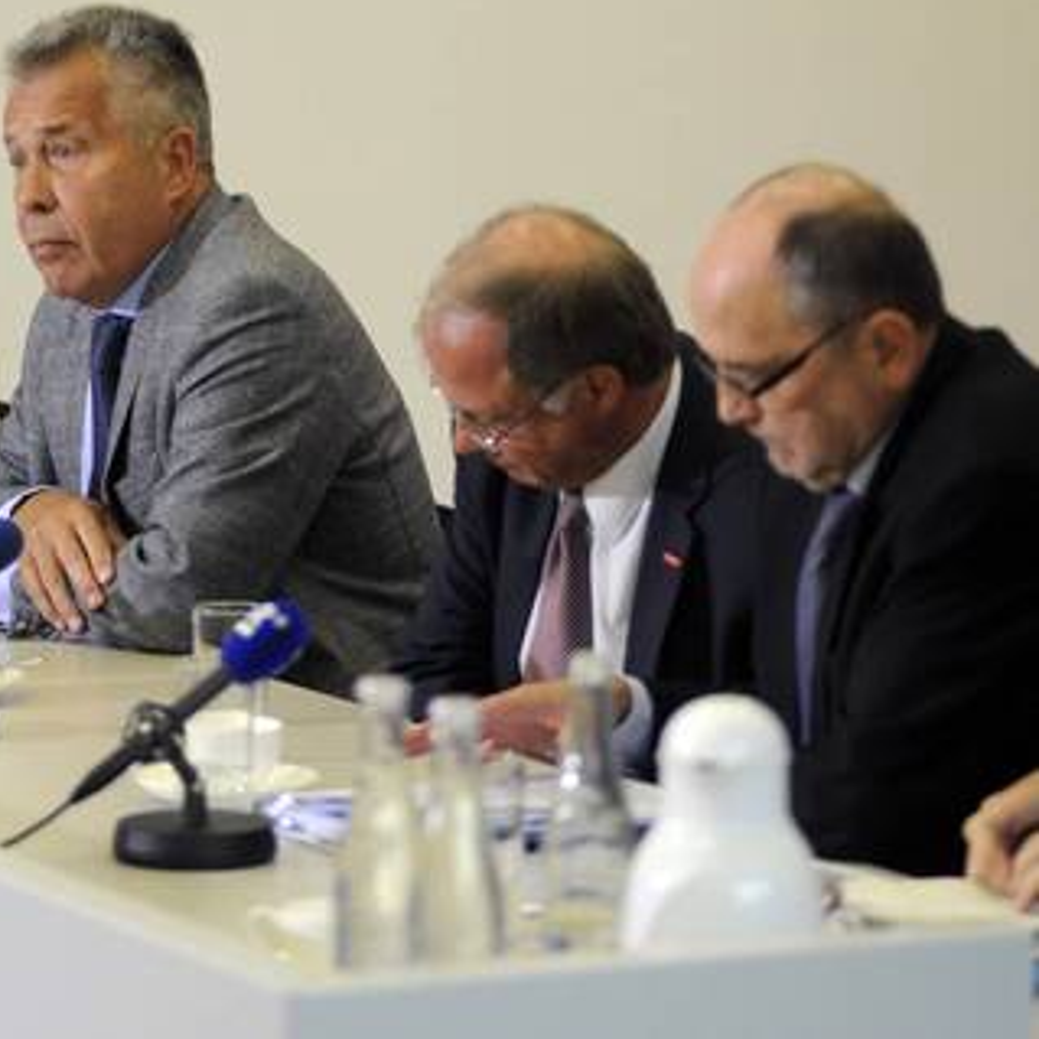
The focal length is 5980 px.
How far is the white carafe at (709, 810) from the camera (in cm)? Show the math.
Edge pixels: (722, 695), (722, 950)
Actual size ≈ 12.7 cm
Size in pixels = 950 - 695 = 255 px
Distance from the camera = focal length · actual size / size in pixels = 5980 · 12.7 / 255 = 297.8 cm
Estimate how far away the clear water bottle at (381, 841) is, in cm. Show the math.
Edge pixels: (382, 675), (371, 970)
Actual size ≈ 14.5 cm
Size in pixels = √((382 - 371)² + (970 - 675)²) = 295 px
Distance from the camera = focal length · actual size / size in pixels = 5980 · 14.5 / 295 = 293.9 cm
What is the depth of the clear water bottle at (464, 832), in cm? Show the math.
Edge pixels: (442, 698), (465, 963)
Actual size ≈ 13.1 cm
Size in pixels = √((465 - 442)² + (963 - 698)²) = 266 px
Distance from the camera = focal length · actual size / size in pixels = 5980 · 13.1 / 266 = 294.5 cm
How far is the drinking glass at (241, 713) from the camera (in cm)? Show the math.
Edge pixels: (232, 601), (232, 793)
Actual size ≈ 14.9 cm
Size in pixels = 793 - 601 = 192 px
Distance from the camera = focal length · actual size / size in pixels = 5980 · 14.9 / 192 = 464.1 cm
